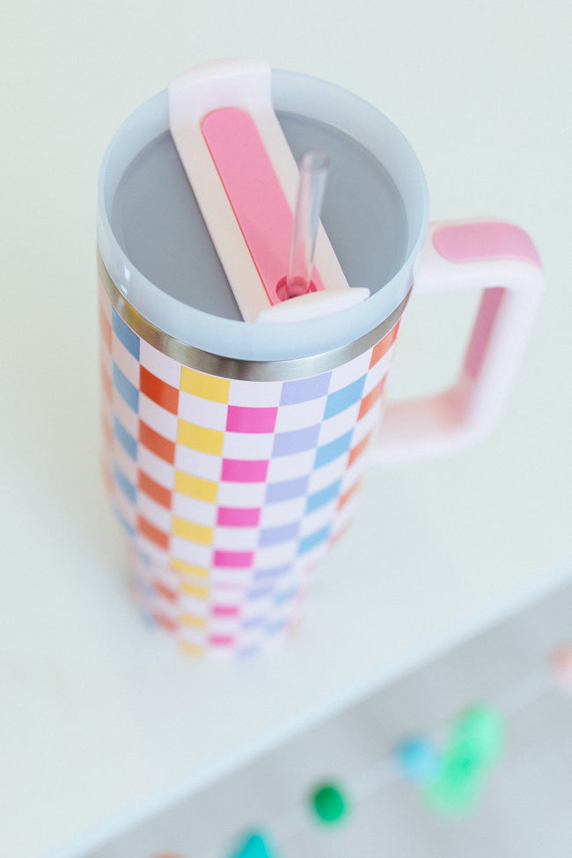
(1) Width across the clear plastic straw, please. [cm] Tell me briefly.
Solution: Probably around 0.7 cm.
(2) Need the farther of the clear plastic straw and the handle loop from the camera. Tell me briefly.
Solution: The handle loop, it's more distant.
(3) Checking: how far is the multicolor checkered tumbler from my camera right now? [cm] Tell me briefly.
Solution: 47.4 cm or so.
